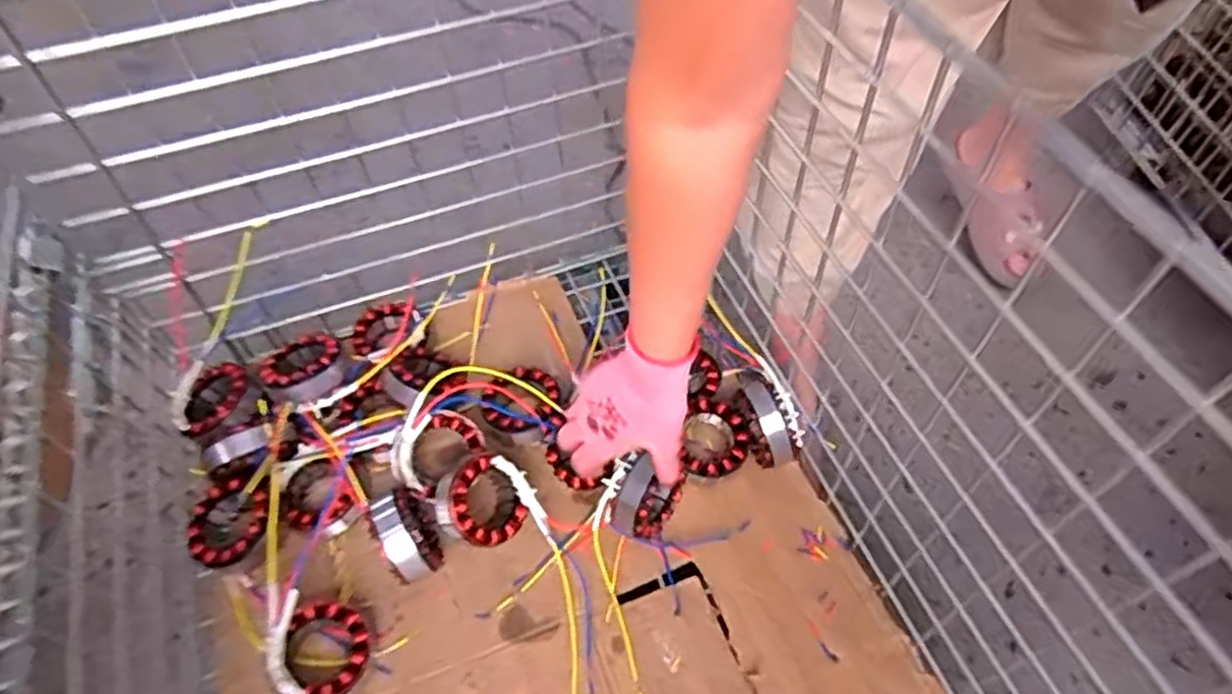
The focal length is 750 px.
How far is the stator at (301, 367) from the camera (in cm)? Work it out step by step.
Opposite edges: (262, 382), (342, 345)
Physical size ≈ 9.2 cm
Size in the image = √((342 − 262)² + (382 − 345)²) = 88 px
Distance = focal length × physical size / size in the image = 750 × 9.2 / 88 = 78.4 cm
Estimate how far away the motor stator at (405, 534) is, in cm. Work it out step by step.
Opposite edges: (391, 492), (428, 574)
Physical size ≈ 8.5 cm
Size in the image = √((428 − 391)² + (574 − 492)²) = 90 px
Distance = focal length × physical size / size in the image = 750 × 8.5 / 90 = 70.8 cm
